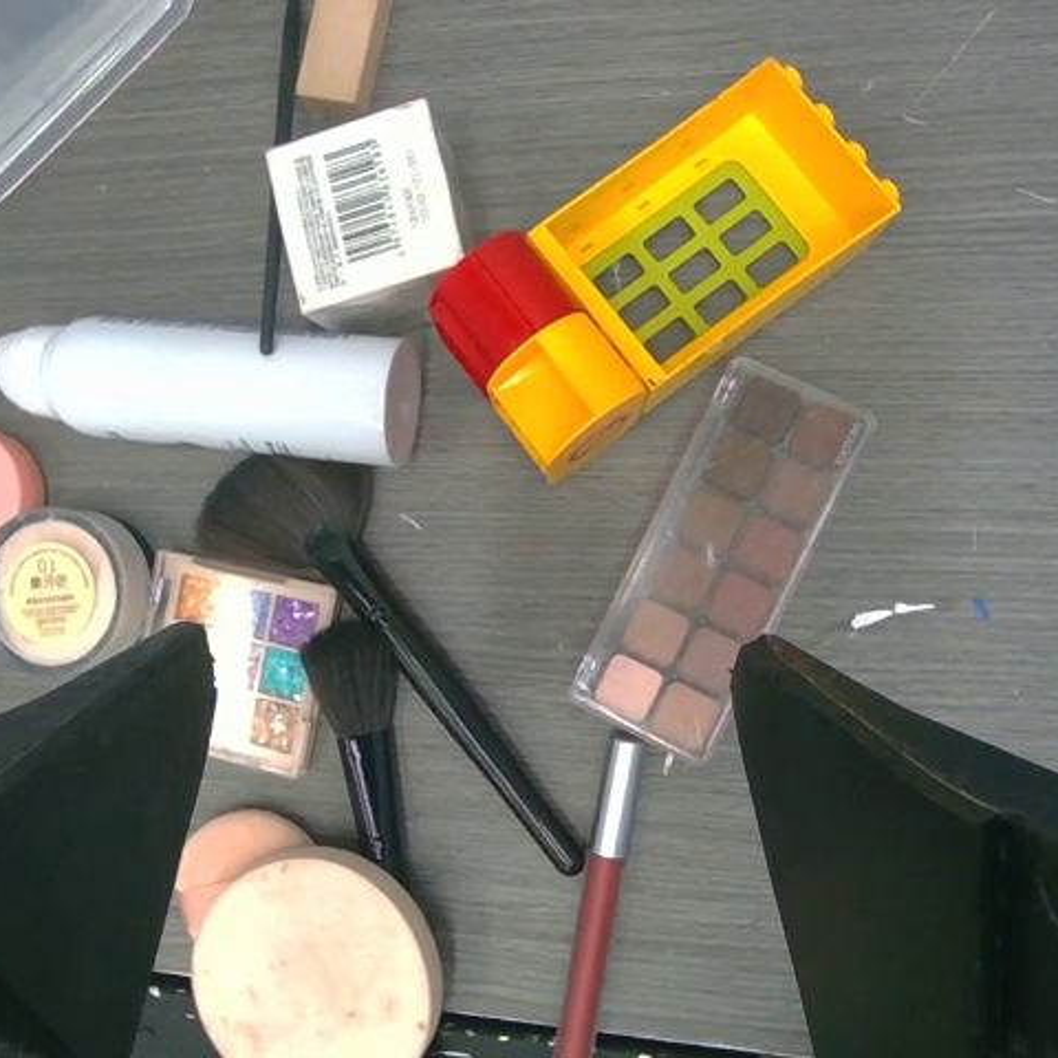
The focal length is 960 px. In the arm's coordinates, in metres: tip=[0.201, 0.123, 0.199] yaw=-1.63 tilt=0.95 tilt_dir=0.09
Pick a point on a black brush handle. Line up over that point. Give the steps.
Black brush handle: at (333, 552)
Going straight down, the gripper lands at: (590, 625)
Error right in the image ≈ -0.090 m
Error up in the image ≈ 0.026 m
Image right, in the arm's axes = (cos(yaw), sin(yaw)) = (cos(-1.63), sin(-1.63)) = (-0.059, -0.998)
Image up, in the arm's axes = (-sin(yaw), cos(yaw)) = (0.998, -0.059)
Move = error right · image right + error up · image up = -0.090 · (-0.059, -0.998) + 0.026 · (0.998, -0.059) = (0.031, 0.088) m
Target = tip + move = (0.201, 0.123) + (0.031, 0.088) = (0.232, 0.211) m
Distance to move = √(0.031² + 0.088²) = 0.093 m
Already lined up (within 0.02 m)? 0.093 ≥ 0.02, so no
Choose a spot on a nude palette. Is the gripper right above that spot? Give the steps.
Nude palette: at (776, 446)
Going straight down, the gripper lands at: (590, 625)
Error right in the image ≈ 0.064 m
Error up in the image ≈ 0.060 m
Image right, in the arm's axes = (cos(yaw), sin(yaw)) = (cos(-1.63), sin(-1.63)) = (-0.059, -0.998)
Image up, in the arm's axes = (-sin(yaw), cos(yaw)) = (0.998, -0.059)
Move = error right · image right + error up · image up = 0.064 · (-0.059, -0.998) + 0.060 · (0.998, -0.059) = (0.056, -0.067) m
Target = tip + move = (0.201, 0.123) + (0.056, -0.067) = (0.257, 0.056) m
Distance to move = √(0.056² + (-0.067)²) = 0.087 m
Lined up (within 0.02 m)? 0.087 ≥ 0.02, so no
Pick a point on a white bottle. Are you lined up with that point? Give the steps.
White bottle: at (166, 384)
Going straight down, the gripper lands at: (590, 625)
Error right in the image ≈ -0.137 m
Error up in the image ≈ 0.082 m
Image right, in the arm's axes = (cos(yaw), sin(yaw)) = (cos(-1.63), sin(-1.63)) = (-0.059, -0.998)
Image up, in the arm's axes = (-sin(yaw), cos(yaw)) = (0.998, -0.059)
Move = error right · image right + error up · image up = -0.137 · (-0.059, -0.998) + 0.082 · (0.998, -0.059) = (0.090, 0.132) m
Target = tip + move = (0.201, 0.123) + (0.090, 0.132) = (0.291, 0.255) m
Distance to move = √(0.090² + 0.132²) = 0.160 m
Lined up (within 0.02 m)? 0.160 ≥ 0.02, so no
